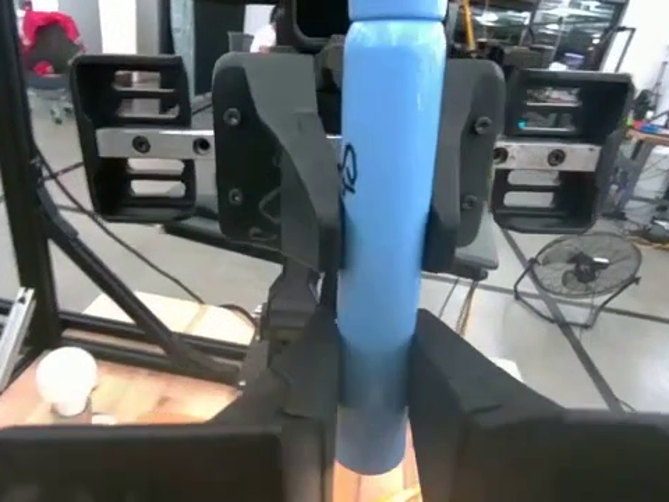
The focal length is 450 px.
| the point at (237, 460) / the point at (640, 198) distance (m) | 5.587 |
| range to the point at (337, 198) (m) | 0.092 |
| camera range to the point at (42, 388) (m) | 0.458 |
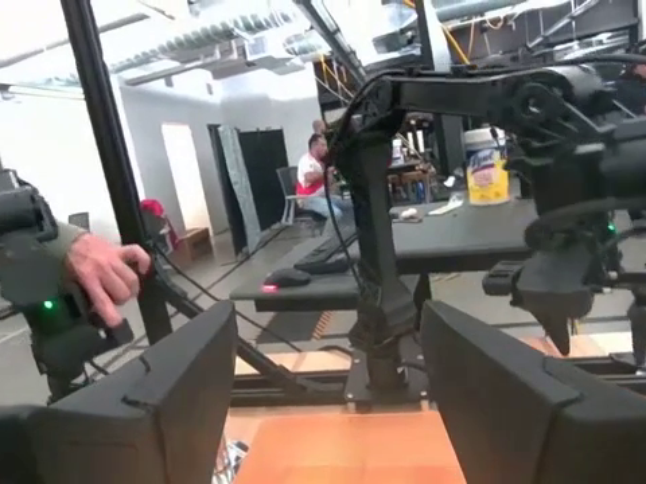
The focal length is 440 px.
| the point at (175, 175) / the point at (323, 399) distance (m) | 5.282 |
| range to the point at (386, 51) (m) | 5.590 |
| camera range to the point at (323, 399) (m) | 0.687 |
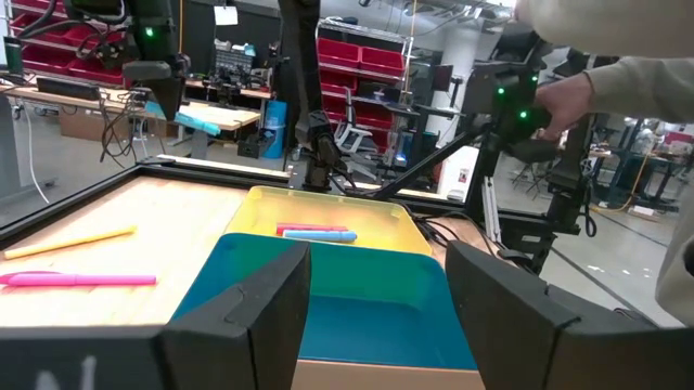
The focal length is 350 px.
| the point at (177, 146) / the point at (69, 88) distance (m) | 1.113 |
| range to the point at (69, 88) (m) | 1.864 |
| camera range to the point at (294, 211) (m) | 0.615 |
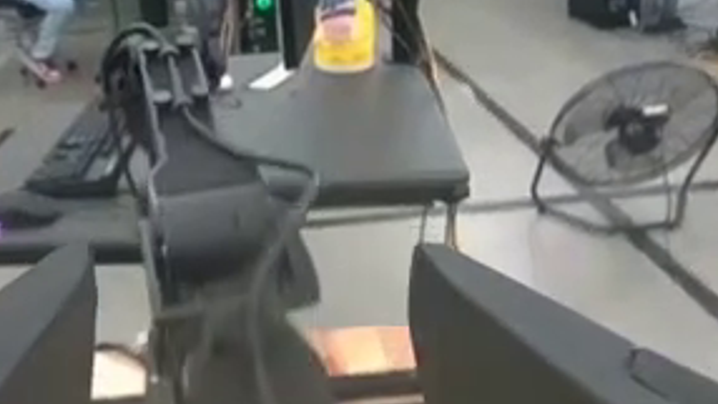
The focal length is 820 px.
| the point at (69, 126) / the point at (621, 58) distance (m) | 3.858 |
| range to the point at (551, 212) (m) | 3.171 |
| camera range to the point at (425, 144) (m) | 1.158 |
